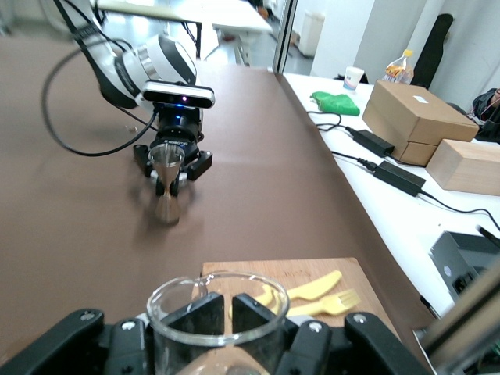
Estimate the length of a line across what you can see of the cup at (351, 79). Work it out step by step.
Actual size ≈ 8.8 cm
Endpoints: (348, 89), (356, 67)
Size in pixels = √((356 - 348)² + (89 - 67)²) = 23 px
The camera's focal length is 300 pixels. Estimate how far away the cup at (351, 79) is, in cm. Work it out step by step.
Depth = focal length × actual size / size in pixels = 300 × 8.8 / 23 = 114.8 cm
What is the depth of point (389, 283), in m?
0.462
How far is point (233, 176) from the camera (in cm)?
62.7
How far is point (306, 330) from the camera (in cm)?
11.2
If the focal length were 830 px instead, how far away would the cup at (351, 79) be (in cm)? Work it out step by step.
Depth = focal length × actual size / size in pixels = 830 × 8.8 / 23 = 317.6 cm
